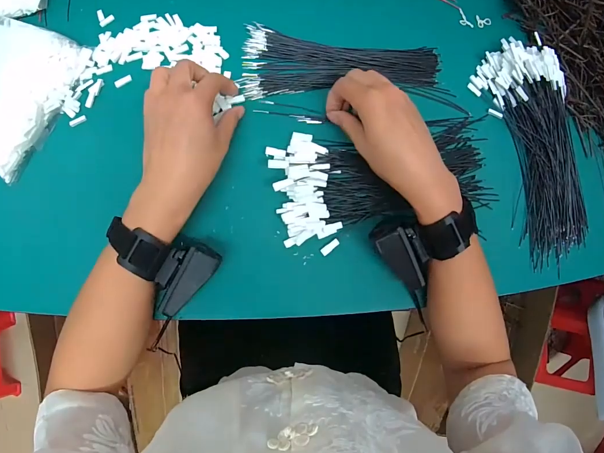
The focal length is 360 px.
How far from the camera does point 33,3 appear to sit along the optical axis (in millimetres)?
300

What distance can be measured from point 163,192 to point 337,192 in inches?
6.35

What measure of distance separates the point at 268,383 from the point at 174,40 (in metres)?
0.38

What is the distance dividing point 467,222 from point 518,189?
0.16 metres

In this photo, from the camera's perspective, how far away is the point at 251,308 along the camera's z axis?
349 millimetres

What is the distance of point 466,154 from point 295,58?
0.22 m

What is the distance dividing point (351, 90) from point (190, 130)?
0.469 feet

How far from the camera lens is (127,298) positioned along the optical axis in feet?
0.89

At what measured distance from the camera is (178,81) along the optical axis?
277 mm

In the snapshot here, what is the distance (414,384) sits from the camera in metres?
0.94

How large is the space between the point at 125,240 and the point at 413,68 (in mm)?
353

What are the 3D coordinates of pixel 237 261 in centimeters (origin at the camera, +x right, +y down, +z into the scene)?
(-6.2, 3.4, 33.8)

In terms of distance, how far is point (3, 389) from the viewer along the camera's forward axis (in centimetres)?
81.9

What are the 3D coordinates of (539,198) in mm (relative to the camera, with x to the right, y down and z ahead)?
(308, -35, 377)

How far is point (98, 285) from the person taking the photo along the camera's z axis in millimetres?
265

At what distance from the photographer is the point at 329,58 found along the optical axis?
35.4 centimetres

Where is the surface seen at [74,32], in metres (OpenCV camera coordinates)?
(-0.265, -0.249, 0.325)

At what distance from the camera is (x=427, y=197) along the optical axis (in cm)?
28.3
